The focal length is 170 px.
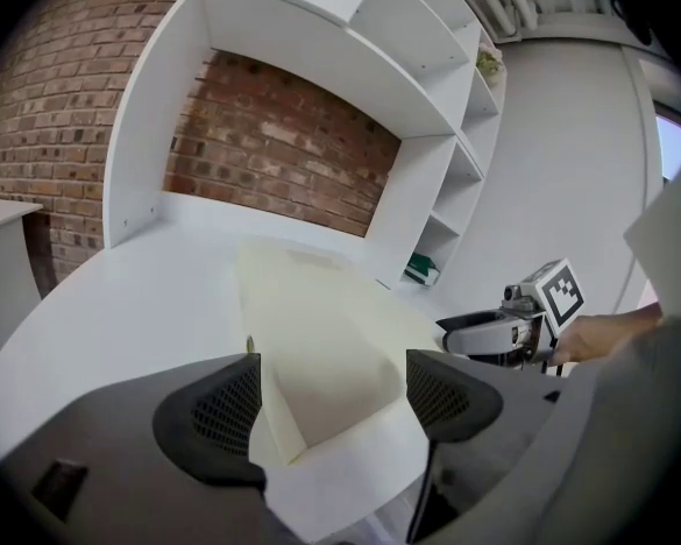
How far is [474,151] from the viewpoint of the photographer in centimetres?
44.3

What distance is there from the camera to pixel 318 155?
537 millimetres

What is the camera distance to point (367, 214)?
0.753 metres

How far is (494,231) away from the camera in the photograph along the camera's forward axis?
0.656 metres

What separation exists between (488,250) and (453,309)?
326 mm

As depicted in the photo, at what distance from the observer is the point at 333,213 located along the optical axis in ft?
2.220

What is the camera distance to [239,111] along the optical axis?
0.357 meters

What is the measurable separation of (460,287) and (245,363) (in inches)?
35.09

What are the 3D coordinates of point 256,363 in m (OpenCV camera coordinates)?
(-0.039, 0.043, 0.073)

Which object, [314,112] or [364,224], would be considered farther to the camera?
[364,224]

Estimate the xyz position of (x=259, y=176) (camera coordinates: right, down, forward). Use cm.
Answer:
(-26.2, -30.8, 48.8)

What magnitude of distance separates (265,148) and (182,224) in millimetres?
340

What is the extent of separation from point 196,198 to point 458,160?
2.783 feet

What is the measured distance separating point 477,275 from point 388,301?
2.524 ft

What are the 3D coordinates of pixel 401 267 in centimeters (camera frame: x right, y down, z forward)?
(19.1, -1.5, 54.2)

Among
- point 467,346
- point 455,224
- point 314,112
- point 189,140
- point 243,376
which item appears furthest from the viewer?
point 455,224

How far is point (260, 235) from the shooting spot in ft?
1.649

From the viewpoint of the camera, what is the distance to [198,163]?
0.381 meters

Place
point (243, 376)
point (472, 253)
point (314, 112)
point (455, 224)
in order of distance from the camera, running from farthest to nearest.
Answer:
point (472, 253), point (455, 224), point (314, 112), point (243, 376)

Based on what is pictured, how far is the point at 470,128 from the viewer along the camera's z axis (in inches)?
21.28

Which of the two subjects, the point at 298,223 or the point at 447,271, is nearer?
the point at 298,223

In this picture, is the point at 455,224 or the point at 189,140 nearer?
the point at 189,140

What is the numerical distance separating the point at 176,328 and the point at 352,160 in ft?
2.316
